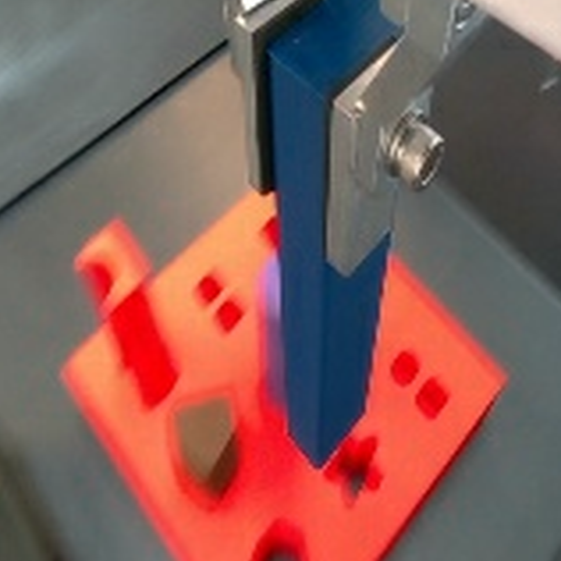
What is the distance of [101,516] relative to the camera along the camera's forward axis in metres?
0.41

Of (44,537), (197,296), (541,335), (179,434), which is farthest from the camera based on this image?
(541,335)

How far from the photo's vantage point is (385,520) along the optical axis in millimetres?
357

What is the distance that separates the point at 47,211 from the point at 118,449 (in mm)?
234

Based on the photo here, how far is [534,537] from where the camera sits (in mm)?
397

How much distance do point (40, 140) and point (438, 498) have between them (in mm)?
440

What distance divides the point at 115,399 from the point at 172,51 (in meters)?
0.32

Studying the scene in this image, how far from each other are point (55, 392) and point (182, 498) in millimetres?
156

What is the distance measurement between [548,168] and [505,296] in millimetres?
89

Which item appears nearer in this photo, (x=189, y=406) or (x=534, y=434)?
(x=189, y=406)

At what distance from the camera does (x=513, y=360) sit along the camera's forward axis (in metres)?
0.46

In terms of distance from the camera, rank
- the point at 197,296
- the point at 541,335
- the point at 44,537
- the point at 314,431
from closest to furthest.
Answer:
the point at 314,431, the point at 44,537, the point at 197,296, the point at 541,335

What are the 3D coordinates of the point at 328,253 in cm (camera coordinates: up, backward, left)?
(0.5, -15.0, -1.3)

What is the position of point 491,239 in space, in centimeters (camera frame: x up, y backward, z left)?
(2.8, -51.3, -19.7)

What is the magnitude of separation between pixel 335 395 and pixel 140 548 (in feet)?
0.82

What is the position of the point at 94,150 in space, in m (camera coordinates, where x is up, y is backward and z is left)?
(0.098, -0.569, 0.189)

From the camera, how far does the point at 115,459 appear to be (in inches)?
16.93

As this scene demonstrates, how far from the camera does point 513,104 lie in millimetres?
465

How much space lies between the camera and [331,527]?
1.168 feet

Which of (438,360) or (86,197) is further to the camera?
(86,197)

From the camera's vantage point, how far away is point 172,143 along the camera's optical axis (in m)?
0.57

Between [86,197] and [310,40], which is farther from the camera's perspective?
[86,197]

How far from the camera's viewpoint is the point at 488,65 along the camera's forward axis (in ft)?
1.54
